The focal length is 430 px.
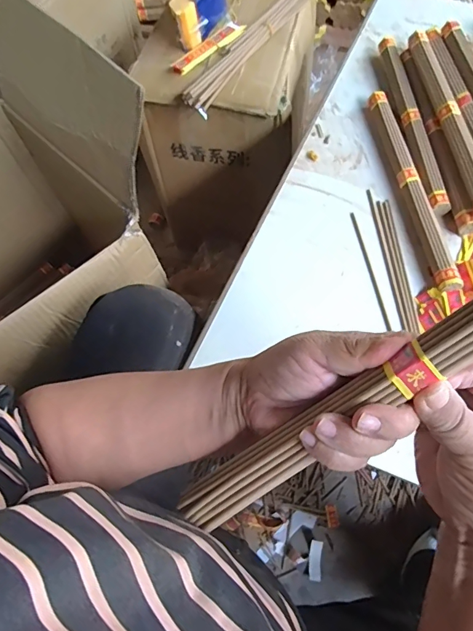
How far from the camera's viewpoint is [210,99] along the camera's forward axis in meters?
0.68

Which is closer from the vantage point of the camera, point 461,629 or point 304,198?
point 461,629

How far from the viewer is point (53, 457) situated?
0.28 meters

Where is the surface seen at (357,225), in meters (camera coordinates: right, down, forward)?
(0.152, -0.111, 0.531)

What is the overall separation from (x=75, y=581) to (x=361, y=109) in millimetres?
653

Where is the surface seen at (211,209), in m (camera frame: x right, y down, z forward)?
(-0.048, -0.214, 0.888)

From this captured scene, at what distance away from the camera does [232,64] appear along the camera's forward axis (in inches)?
27.90

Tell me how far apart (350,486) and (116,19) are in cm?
104.0

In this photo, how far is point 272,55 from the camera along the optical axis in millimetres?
730

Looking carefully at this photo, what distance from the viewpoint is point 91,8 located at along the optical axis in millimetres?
857

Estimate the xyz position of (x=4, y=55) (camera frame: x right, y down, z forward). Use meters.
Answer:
(-0.305, -0.342, 0.606)

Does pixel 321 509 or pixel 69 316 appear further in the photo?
pixel 321 509

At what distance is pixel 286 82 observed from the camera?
0.72 m

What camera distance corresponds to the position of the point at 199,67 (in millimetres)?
709

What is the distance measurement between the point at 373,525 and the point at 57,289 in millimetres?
665

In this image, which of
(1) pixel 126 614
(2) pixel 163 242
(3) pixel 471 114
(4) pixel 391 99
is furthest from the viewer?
(2) pixel 163 242

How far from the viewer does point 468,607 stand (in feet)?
0.71

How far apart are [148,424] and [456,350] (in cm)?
19.0

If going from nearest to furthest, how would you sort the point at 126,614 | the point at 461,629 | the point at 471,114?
the point at 126,614 < the point at 461,629 < the point at 471,114

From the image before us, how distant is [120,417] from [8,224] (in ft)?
2.17

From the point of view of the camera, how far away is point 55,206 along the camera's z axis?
826 mm

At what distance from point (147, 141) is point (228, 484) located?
69.1 centimetres

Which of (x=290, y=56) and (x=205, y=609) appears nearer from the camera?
(x=205, y=609)
